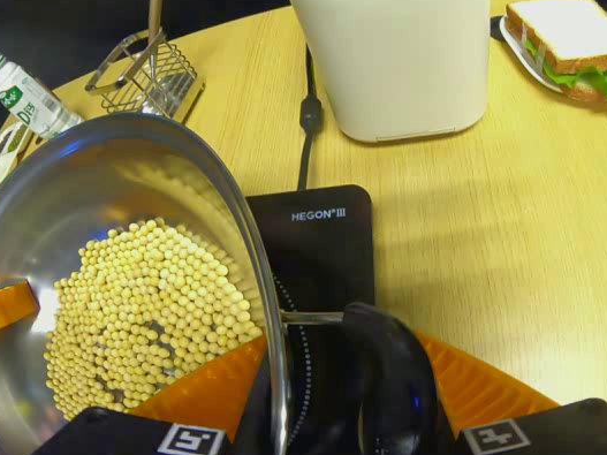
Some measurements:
**Estimate the camera's range to the induction cooktop near (319, 242). In inches, please.**
8.5in.

**Of point (136, 37) and point (230, 302), which sits deeper in the scene?**
Point (136, 37).

**Point (237, 164): more than 9.8in from the lens or not?**
Yes.

**Can you tell how far point (582, 40) is from the camera? In inches, please.**
7.8in.

**please estimate depth for point (560, 151)
In inches, please.**
9.0in.

**Nearer to camera: point (237, 309), or point (462, 253)?**
Point (237, 309).

